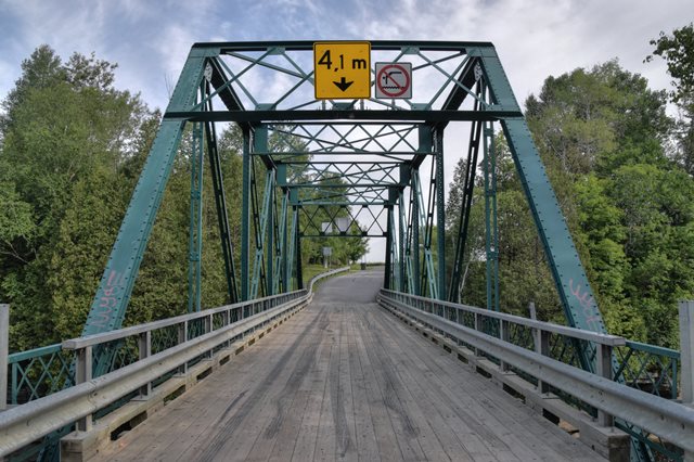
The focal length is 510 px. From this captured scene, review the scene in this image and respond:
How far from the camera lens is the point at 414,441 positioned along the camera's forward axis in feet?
14.0

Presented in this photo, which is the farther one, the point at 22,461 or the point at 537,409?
the point at 537,409

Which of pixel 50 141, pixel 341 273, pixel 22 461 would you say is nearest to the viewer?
pixel 22 461

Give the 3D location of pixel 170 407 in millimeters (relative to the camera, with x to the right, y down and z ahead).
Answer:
(-1886, 1886, 5469)

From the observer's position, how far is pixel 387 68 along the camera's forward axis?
32.5 ft

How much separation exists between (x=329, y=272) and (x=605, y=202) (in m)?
32.9

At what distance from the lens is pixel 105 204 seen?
1225 inches

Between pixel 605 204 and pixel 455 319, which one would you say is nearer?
pixel 455 319

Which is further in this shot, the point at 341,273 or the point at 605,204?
the point at 341,273

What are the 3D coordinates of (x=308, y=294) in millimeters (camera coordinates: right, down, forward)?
(-2467, 4065, 32750)

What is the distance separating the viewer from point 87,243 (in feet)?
97.3

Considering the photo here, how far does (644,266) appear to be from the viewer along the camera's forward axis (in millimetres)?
30609

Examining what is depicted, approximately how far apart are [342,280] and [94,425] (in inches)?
2145

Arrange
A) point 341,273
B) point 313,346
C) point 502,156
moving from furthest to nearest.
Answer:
point 341,273 > point 502,156 > point 313,346

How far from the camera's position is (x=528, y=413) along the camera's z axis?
5148 millimetres

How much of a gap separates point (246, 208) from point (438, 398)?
9.26 metres

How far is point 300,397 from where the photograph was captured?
5902mm

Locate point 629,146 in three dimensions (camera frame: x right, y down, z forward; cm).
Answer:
(2327, -692, 4209)

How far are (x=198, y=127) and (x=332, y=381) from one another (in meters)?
5.87

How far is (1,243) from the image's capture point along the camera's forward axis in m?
30.9

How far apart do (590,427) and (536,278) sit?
26.8 m

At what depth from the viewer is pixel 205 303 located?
32.8 metres

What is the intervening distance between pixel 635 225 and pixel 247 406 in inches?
1366
